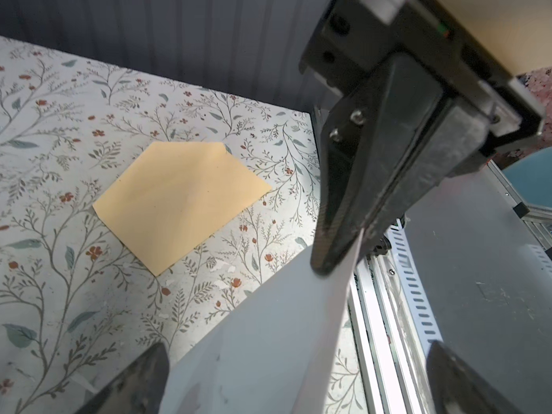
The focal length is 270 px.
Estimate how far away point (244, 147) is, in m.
0.509
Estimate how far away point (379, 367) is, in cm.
32.5
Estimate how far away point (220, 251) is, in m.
0.358
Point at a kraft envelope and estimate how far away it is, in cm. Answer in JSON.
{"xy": [180, 202], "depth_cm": 38.7}
